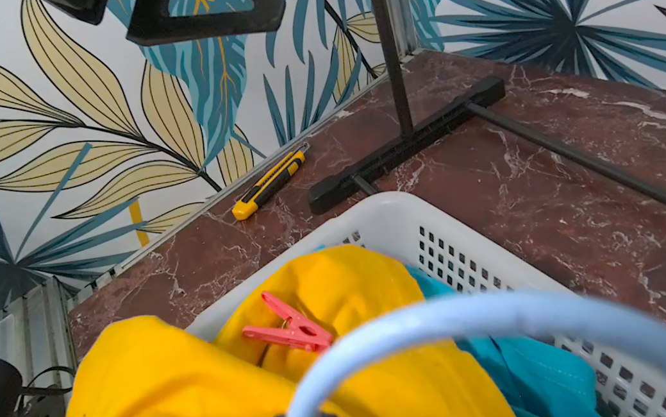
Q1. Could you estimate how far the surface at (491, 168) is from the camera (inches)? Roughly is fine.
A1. 21

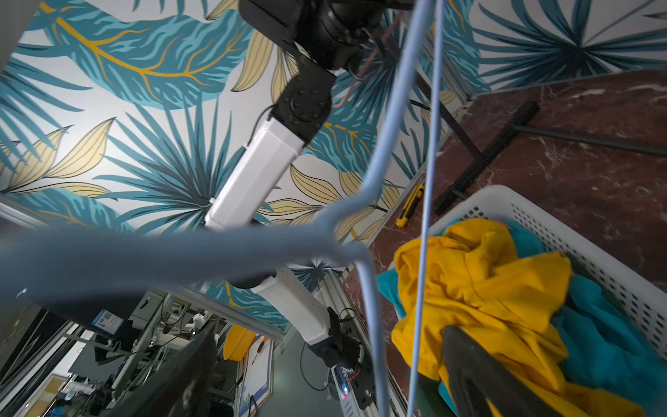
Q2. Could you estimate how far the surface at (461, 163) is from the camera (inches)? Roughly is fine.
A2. 25

